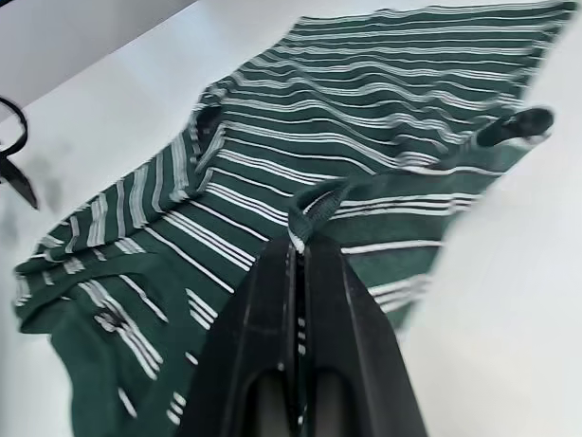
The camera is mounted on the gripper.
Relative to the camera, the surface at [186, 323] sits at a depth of 16.3 cm.
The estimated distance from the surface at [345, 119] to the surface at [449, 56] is 11.0 cm.
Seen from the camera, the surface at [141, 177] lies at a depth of 29.1 cm.
